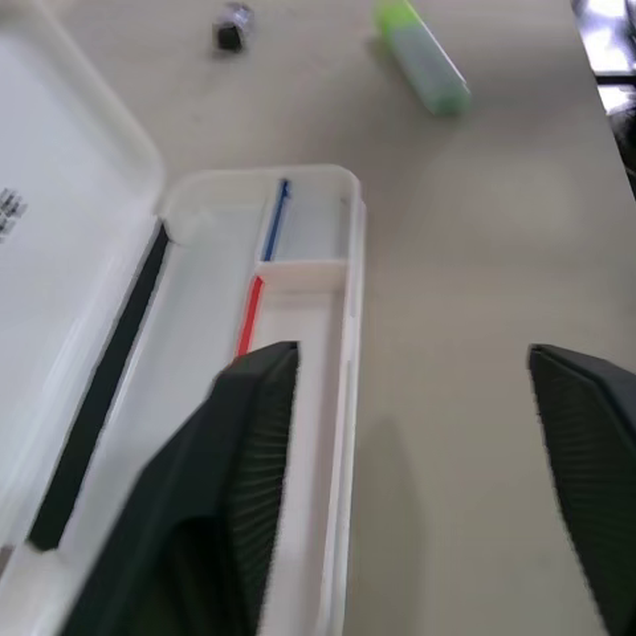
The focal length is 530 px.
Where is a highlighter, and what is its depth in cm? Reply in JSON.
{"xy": [423, 57], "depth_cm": 30.1}
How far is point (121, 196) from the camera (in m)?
0.208
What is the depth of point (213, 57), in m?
0.349
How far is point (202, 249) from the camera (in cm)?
22.0
